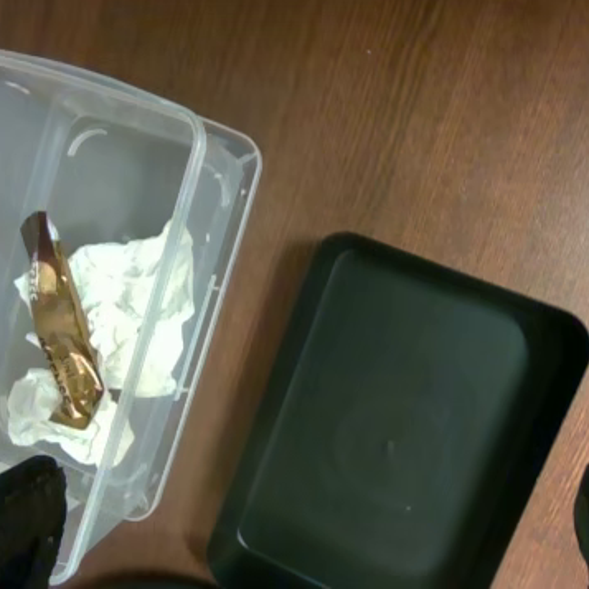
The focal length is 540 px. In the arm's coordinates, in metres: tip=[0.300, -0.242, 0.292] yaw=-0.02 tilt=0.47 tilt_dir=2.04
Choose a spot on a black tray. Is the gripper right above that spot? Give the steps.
Black tray: pixel (429, 365)
Going straight down, the gripper lands at: (415, 334)
Offset right in the picture ≈ 0.009 m
Offset up in the picture ≈ -0.022 m
Picture right, in the arm's axes = (cos(yaw), sin(yaw)) = (cos(-0.02), sin(-0.02)) = (1.000, -0.020)
Picture up, in the arm's axes = (-sin(yaw), cos(yaw)) = (0.020, 1.000)
Move = offset right · picture right + offset up · picture up = 0.009 · (1.000, -0.020) + (-0.022) · (0.020, 1.000) = (0.009, -0.022) m
Goal = tip + move = (0.300, -0.242) + (0.009, -0.022) = (0.309, -0.264) m
Length of the move = √(0.009² + (-0.022)²) = 0.024 m
Lined up (within 0.02 m)? 0.024 ≥ 0.02, so no
